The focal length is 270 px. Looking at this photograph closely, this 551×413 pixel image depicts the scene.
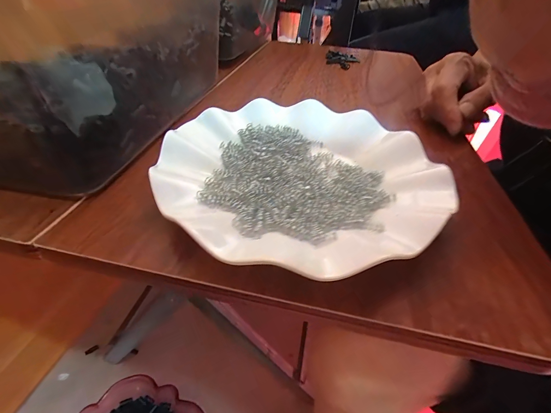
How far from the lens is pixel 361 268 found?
4.74 inches

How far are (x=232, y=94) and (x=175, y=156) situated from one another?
0.602ft

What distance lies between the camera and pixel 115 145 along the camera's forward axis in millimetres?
193

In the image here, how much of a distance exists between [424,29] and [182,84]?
630 millimetres

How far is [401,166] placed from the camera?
0.655 ft

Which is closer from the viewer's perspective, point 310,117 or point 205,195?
point 205,195

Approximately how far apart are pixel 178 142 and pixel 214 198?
2.49 inches

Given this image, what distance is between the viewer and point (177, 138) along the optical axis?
201 mm

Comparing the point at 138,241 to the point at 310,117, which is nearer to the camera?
the point at 138,241

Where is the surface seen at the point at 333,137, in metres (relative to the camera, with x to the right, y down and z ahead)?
(0.050, -0.060, 0.237)

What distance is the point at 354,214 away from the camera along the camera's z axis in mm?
167

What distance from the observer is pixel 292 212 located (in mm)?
163

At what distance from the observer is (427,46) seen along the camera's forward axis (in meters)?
0.596

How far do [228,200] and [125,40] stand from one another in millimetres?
463

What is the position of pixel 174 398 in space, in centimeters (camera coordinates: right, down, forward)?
(-17.0, 32.4, 46.1)

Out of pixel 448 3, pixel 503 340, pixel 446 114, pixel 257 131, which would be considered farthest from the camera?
pixel 448 3

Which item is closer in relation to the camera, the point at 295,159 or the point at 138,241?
the point at 138,241

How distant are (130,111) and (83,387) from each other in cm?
63.1

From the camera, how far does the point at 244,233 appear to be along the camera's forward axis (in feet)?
0.480

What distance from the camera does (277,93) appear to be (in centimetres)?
34.8

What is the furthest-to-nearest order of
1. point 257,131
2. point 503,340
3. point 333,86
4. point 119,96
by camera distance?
point 333,86, point 257,131, point 119,96, point 503,340

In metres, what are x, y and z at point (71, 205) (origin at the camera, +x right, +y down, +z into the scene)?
(-0.132, -0.001, 0.177)

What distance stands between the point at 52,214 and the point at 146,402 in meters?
0.455
